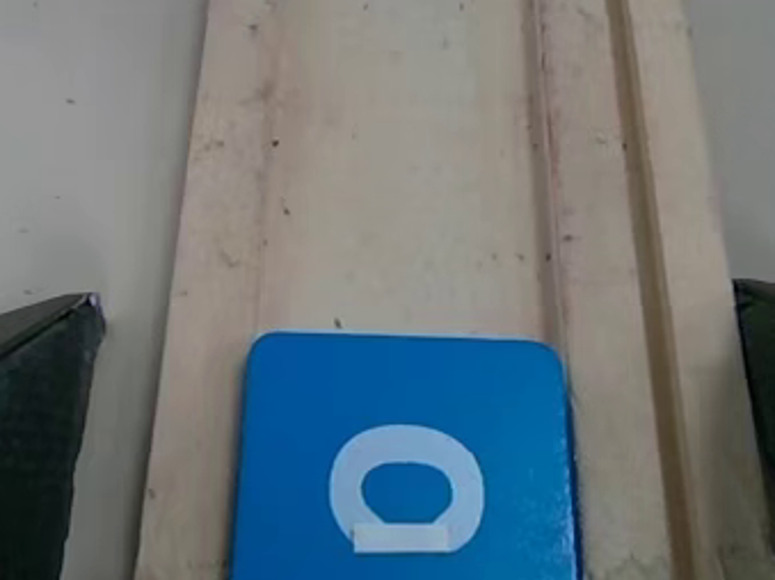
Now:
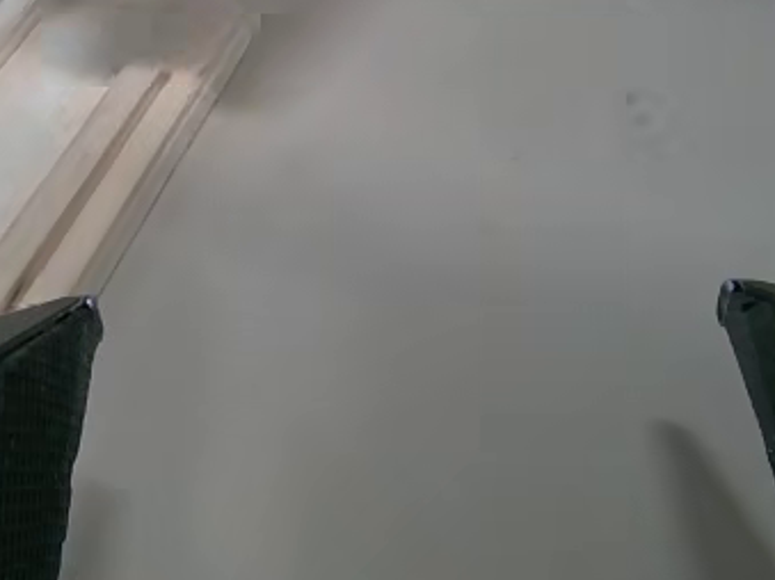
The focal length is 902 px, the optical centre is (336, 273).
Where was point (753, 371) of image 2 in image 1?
on the gripper
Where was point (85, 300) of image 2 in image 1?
moved
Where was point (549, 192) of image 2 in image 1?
out of view
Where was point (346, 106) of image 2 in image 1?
out of view
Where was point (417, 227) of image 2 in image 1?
out of view
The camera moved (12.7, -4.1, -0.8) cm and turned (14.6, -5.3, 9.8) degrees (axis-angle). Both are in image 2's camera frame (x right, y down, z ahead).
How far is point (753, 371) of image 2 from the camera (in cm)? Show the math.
Same point in image 1: it moves with the camera, so can't triangulate
Depth by eye ≈ 9.8 cm
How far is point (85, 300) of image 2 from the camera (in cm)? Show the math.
Same point in image 1: it moved, so can't triangulate
Depth by eye ≈ 9.6 cm
